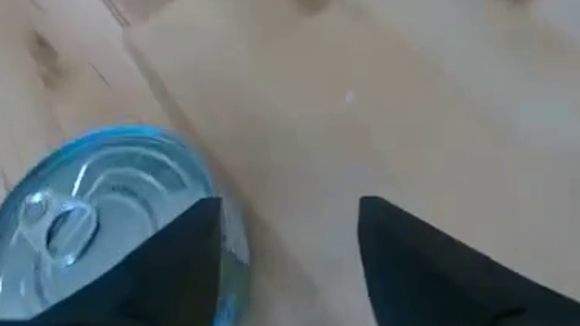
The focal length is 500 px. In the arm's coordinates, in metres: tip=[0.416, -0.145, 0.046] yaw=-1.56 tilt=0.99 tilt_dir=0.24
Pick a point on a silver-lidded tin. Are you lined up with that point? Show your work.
Silver-lidded tin: pixel (122, 179)
Going straight down, the gripper lands at: (344, 295)
Offset right in the image ≈ -0.062 m
Offset up in the image ≈ 0.034 m
Image right, in the arm's axes = (cos(yaw), sin(yaw)) = (cos(-1.56), sin(-1.56)) = (0.011, -1.000)
Image up, in the arm's axes = (-sin(yaw), cos(yaw)) = (1.000, 0.011)
Move = offset right × image right + offset up × image up = -0.062 × (0.011, -1.000) + 0.034 × (1.000, 0.011) = (0.033, 0.062) m
Goal = tip + move = (0.416, -0.145) + (0.033, 0.062) = (0.449, -0.083) m
Length of the move = √(0.033² + 0.062²) = 0.070 m
Lined up (within 0.02 m)? 0.070 ≥ 0.02, so no
